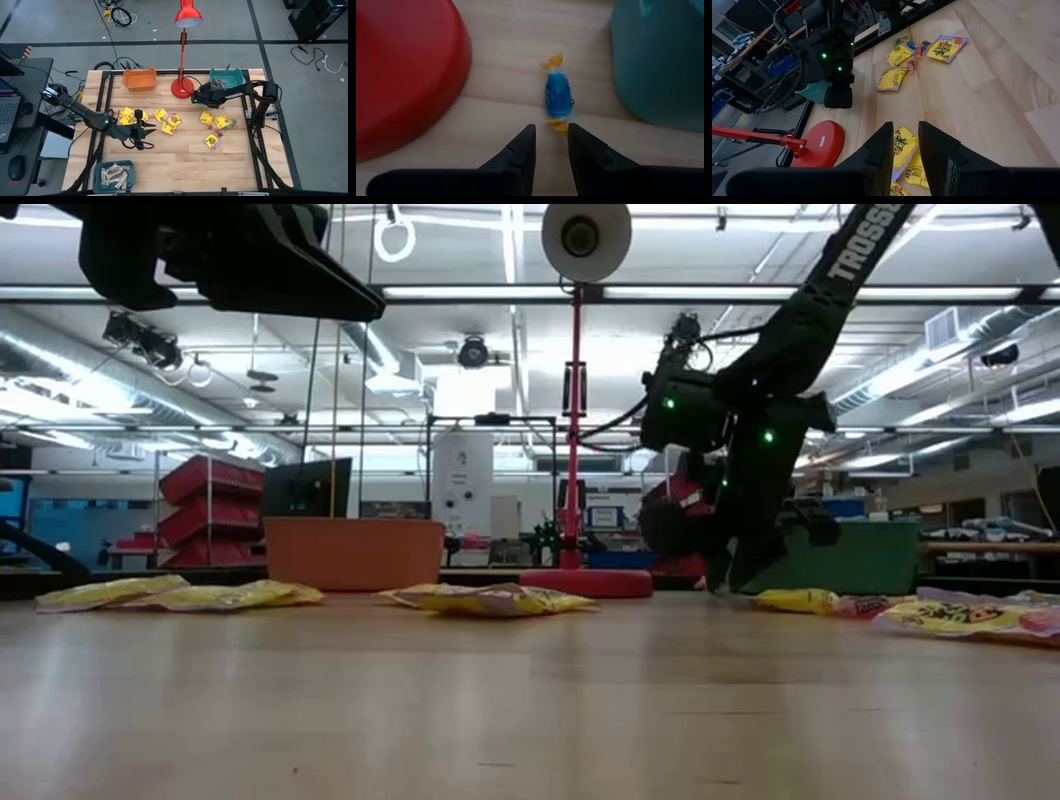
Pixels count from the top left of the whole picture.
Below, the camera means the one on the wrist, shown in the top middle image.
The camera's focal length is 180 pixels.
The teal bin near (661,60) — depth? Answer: 3.4 inches
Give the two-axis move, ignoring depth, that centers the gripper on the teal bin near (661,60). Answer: Right 2.1 inches, up 1.7 inches
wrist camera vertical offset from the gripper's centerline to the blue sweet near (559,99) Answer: Up 0.5 inches
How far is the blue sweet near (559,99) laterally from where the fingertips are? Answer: Right 0.3 inches
